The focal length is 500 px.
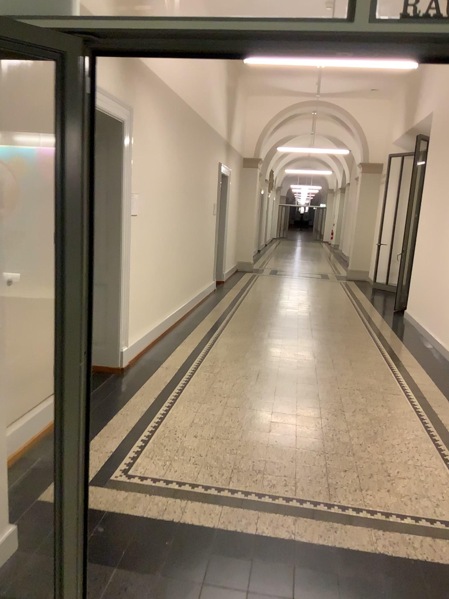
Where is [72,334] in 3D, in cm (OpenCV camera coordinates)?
(-50, 14, 165)

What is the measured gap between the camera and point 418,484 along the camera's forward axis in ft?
10.3

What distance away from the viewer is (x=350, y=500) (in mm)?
2889

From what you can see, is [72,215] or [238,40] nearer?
[238,40]

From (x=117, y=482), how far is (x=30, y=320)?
1712 mm

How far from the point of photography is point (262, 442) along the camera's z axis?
3559 mm

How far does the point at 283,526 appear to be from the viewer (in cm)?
261

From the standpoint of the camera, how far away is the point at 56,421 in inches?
63.0

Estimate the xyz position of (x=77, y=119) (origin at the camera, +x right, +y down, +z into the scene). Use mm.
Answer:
(-452, -536, 1534)

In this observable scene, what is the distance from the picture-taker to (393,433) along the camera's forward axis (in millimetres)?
3830

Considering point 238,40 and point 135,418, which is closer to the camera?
point 238,40

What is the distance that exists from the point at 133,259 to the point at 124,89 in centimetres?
154

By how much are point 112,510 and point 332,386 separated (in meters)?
2.66

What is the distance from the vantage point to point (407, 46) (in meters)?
1.42

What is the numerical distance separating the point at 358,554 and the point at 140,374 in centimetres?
278

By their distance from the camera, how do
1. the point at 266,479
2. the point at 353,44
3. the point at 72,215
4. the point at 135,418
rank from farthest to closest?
the point at 135,418, the point at 266,479, the point at 72,215, the point at 353,44

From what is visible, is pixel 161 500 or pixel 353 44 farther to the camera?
pixel 161 500

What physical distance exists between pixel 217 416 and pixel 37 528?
235 cm

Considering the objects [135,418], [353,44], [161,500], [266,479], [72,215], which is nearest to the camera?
[353,44]

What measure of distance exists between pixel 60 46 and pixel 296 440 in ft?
9.83

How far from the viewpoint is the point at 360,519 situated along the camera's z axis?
8.90 feet

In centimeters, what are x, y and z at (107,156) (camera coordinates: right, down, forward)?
(-108, -127, 462)

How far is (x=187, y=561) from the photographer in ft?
7.58
